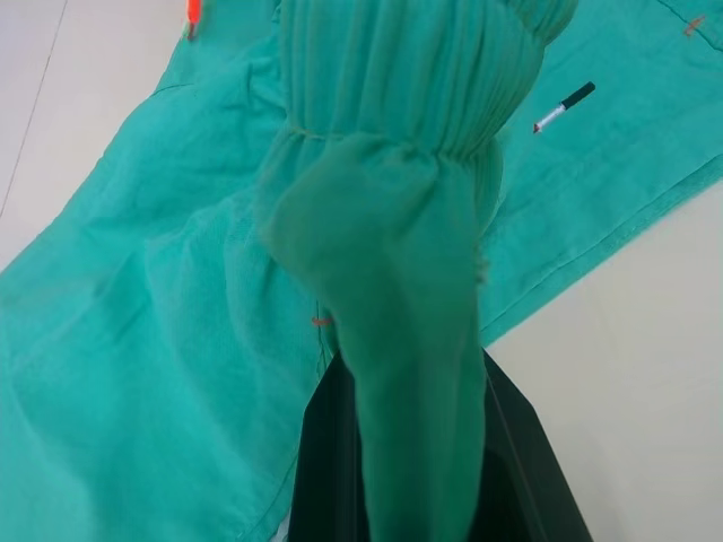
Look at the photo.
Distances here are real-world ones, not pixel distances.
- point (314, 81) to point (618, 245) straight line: 114 millimetres
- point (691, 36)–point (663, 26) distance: 9 millimetres
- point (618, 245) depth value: 138 millimetres
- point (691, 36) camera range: 144 millimetres
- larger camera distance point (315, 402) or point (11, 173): point (11, 173)
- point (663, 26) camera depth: 147 millimetres
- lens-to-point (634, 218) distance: 137 millimetres
